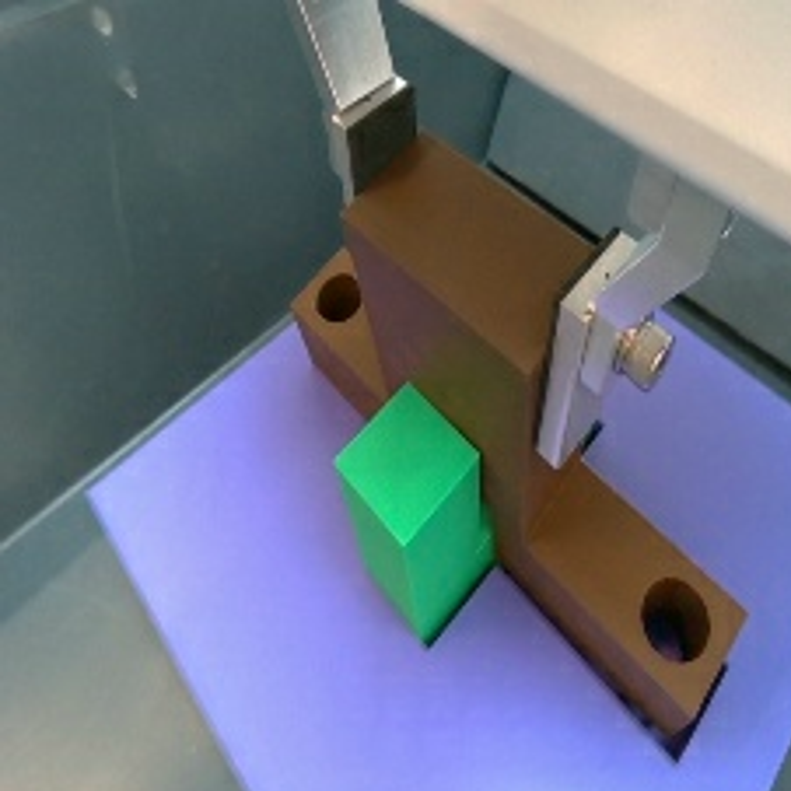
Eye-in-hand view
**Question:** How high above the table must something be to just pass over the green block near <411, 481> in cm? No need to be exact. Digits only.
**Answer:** 11

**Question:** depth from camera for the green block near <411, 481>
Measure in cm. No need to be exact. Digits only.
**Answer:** 15

